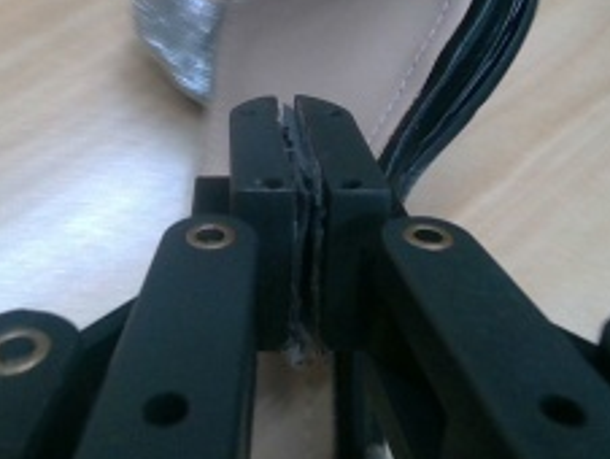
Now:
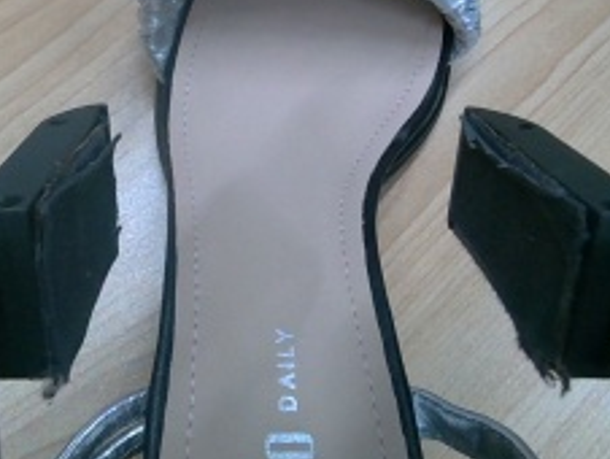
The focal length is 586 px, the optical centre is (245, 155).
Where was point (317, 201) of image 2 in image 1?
hidden
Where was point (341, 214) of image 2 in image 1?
hidden
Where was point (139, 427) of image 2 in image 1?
out of view
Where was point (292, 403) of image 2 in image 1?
out of view
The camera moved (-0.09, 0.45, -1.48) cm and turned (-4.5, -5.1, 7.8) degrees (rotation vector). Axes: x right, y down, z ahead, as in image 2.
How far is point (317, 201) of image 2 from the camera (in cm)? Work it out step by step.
In image 1: hidden, so can't triangulate
Depth: about 14.1 cm
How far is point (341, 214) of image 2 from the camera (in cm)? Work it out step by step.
In image 1: hidden, so can't triangulate
Depth: about 13.9 cm
